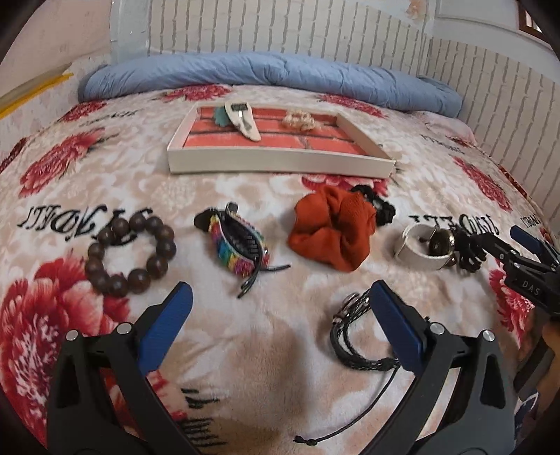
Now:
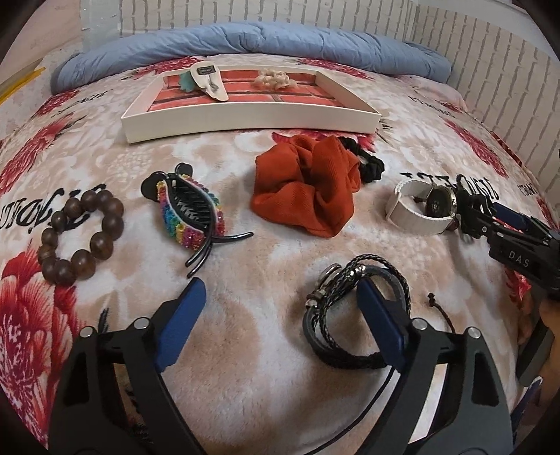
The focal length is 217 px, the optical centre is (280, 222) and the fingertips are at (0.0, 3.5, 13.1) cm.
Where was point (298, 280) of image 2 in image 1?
[325, 304]
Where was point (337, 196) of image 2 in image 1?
[358, 241]
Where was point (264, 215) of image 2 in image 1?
[300, 252]
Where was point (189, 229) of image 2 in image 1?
[242, 260]
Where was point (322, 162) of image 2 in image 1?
[349, 214]
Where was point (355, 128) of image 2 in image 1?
[372, 174]
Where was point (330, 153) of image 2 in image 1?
[355, 206]
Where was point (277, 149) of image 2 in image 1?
[311, 198]
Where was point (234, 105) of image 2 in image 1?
[270, 150]
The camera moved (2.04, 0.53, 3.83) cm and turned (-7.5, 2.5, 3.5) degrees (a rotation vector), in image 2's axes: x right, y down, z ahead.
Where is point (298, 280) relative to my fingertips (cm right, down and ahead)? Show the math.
Match in image 1: (325, 304)
Lens distortion: too large to triangulate
Depth by eye ≈ 12.5 cm
Right of the camera = (x − centre x) × depth / focal length = (298 − 280) × 12.5 / 217 = 1.0 cm
Down from the camera = (y − centre y) × depth / focal length = (280 − 222) × 12.5 / 217 = 3.3 cm
Offset = (right, down, depth) − fingertips = (1.0, 3.3, 12.5) − (0.0, 3.5, 13.1) = (1.0, -0.2, -0.6) cm
Between the fingers? yes
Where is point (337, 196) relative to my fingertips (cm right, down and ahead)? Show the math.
Match in image 1: (358, 241)
Lens distortion: too large to triangulate
Depth by eye ≈ 12.5 cm
Right of the camera = (x − centre x) × depth / focal length = (337 − 280) × 12.5 / 217 = 3.3 cm
Down from the camera = (y − centre y) × depth / focal length = (196 − 222) × 12.5 / 217 = -1.5 cm
Offset = (right, down, depth) − fingertips = (3.3, -1.5, 12.5) − (0.0, 3.5, 13.1) = (3.3, -5.0, -0.6) cm
Between the fingers? no
